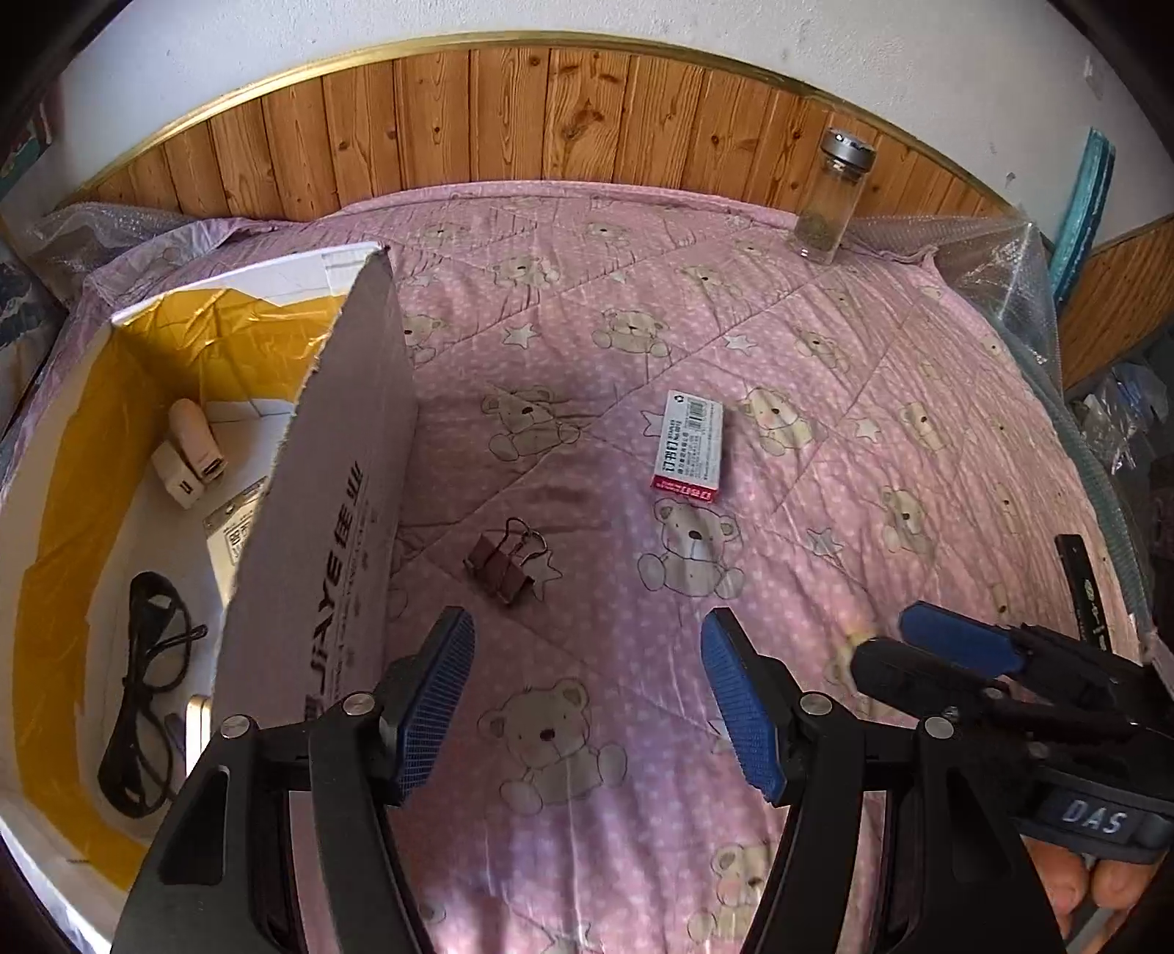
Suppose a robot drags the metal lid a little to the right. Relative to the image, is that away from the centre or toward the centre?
away from the centre
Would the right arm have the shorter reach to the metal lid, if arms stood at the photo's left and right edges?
yes
